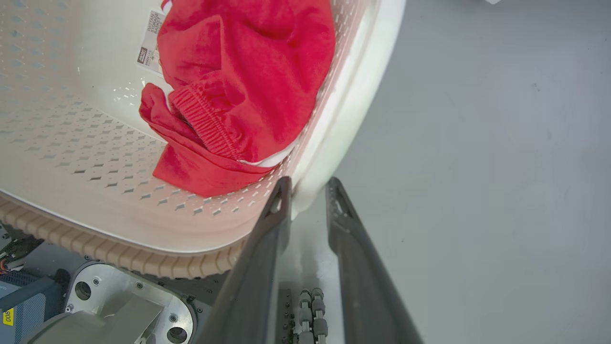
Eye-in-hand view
whats closer to the camera the spot at pixel 137,58 or the spot at pixel 539,41
(a) the spot at pixel 539,41 (b) the spot at pixel 137,58
Answer: (b)
Which of the spot at pixel 92,100 or the spot at pixel 563,109 is the shorter distance from the camera?
(a) the spot at pixel 563,109 (b) the spot at pixel 92,100
Answer: (b)
How do the spot at pixel 536,265 and the spot at pixel 47,100 compare, which is closer to the camera?
(a) the spot at pixel 536,265 (b) the spot at pixel 47,100
Answer: (b)
is the spot at pixel 515,75 further away than 560 mm from cam
(a) No (b) Yes
Answer: (a)
